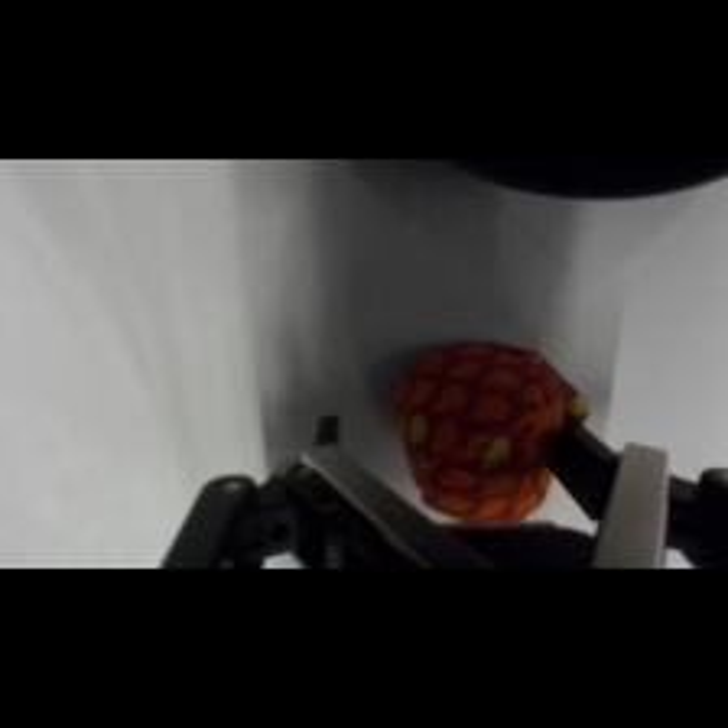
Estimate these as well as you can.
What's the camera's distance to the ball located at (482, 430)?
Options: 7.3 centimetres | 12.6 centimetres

12.6 centimetres

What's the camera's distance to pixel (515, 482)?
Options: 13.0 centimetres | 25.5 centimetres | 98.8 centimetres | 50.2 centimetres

13.0 centimetres

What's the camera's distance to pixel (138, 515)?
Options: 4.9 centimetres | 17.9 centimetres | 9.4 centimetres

17.9 centimetres

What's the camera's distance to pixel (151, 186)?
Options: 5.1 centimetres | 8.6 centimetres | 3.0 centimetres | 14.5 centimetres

14.5 centimetres

